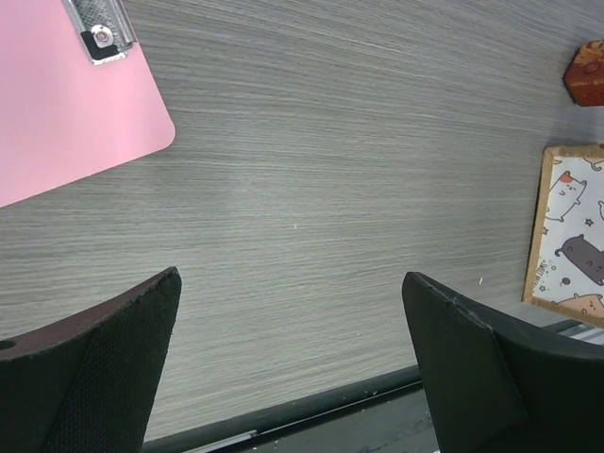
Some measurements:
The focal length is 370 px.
[request] How far is the pink clipboard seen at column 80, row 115 from my fingertips? In m, please. Answer in a sentence.
[reply] Distance is 0.175 m.
